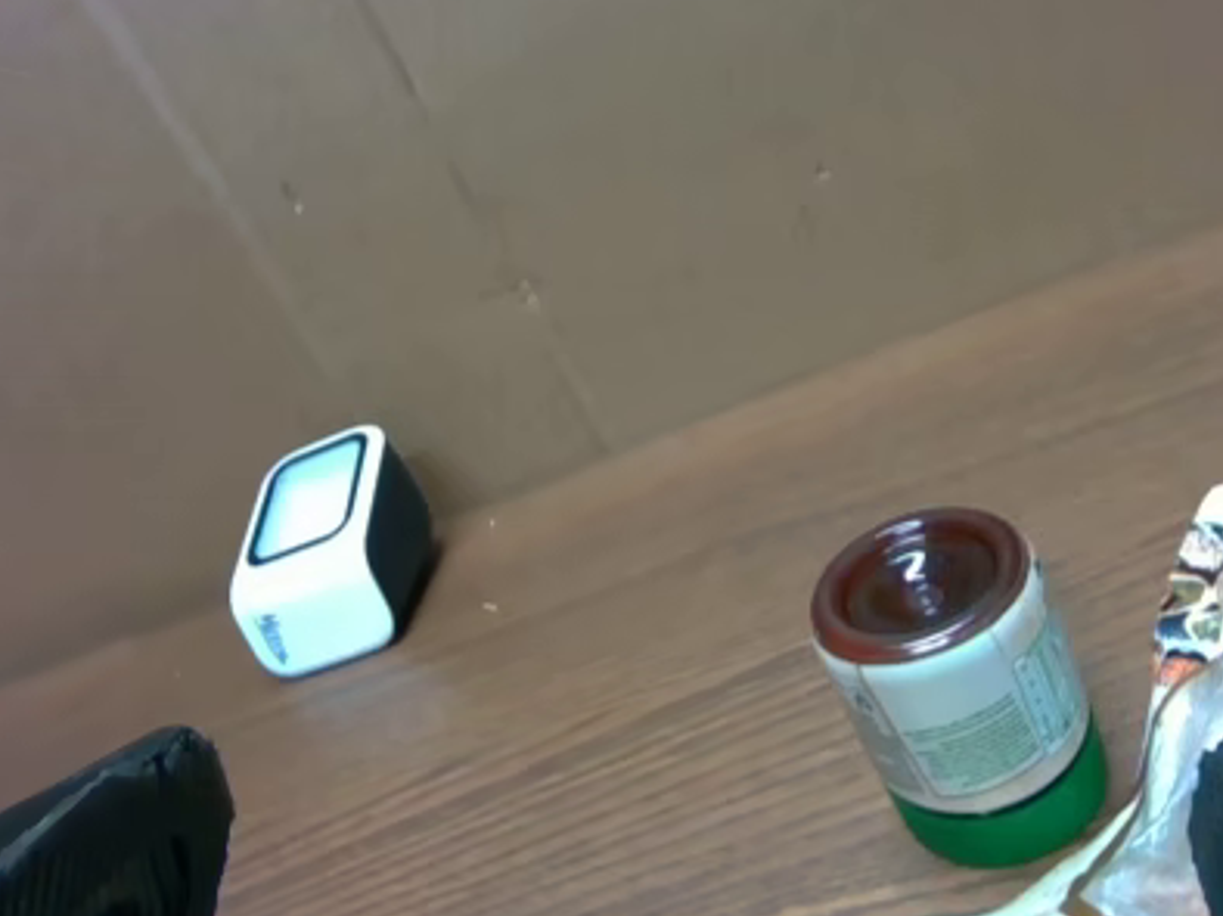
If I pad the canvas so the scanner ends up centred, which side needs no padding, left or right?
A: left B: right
B: right

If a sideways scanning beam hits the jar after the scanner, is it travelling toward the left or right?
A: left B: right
B: right

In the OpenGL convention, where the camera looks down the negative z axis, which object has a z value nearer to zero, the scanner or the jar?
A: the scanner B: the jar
B: the jar

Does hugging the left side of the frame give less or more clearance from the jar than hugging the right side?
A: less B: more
B: more

